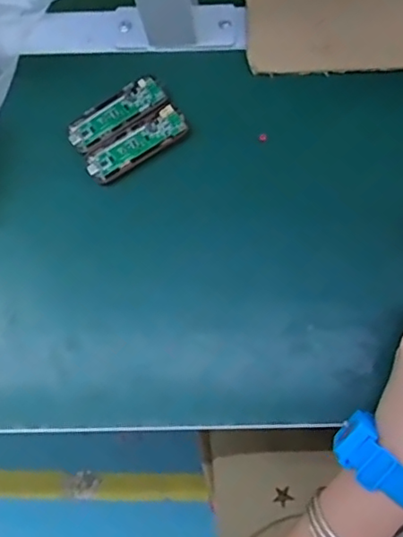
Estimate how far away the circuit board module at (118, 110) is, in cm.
45.5
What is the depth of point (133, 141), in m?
0.445
